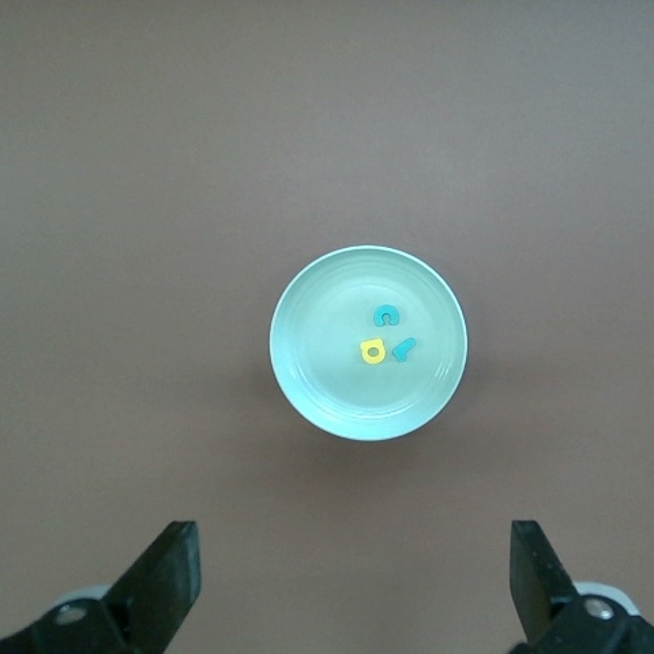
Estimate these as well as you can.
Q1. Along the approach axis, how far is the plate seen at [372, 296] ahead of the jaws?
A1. That'd be 38.7 centimeters.

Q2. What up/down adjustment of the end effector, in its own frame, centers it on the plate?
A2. Move 6.6 centimeters up.

